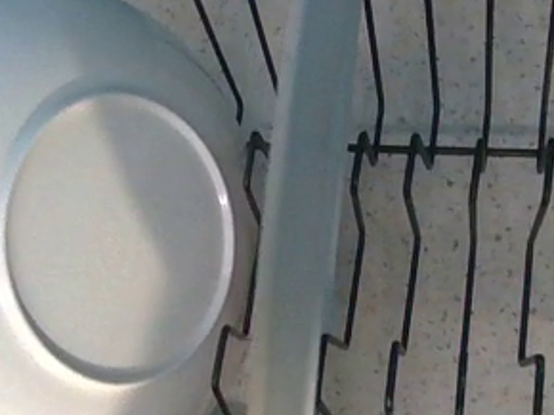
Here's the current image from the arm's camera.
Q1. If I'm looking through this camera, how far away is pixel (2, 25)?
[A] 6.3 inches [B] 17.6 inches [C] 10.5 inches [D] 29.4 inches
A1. [C]

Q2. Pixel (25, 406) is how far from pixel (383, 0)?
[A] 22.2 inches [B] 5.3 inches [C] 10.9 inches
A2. [C]

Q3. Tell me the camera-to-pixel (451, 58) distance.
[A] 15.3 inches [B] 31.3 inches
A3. [A]

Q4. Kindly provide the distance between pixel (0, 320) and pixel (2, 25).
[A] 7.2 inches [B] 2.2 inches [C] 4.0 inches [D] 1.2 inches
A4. [C]

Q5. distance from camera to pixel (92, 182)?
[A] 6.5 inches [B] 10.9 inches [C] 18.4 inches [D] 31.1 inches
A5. [B]

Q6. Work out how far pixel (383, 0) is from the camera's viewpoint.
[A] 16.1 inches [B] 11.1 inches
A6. [A]

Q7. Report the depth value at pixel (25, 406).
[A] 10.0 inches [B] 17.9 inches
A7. [A]

